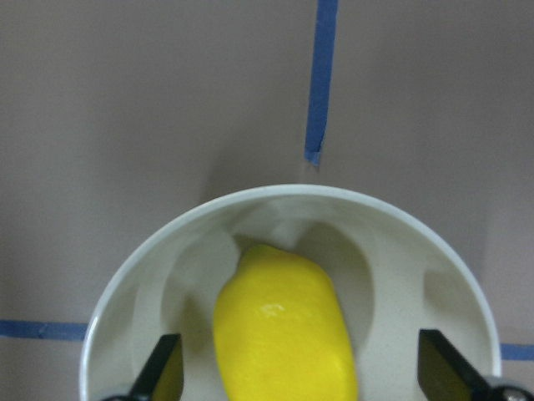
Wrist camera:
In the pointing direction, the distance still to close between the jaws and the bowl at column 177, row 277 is 1.3 in.
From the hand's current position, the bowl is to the left.
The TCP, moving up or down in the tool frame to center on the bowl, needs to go 0.7 in up.
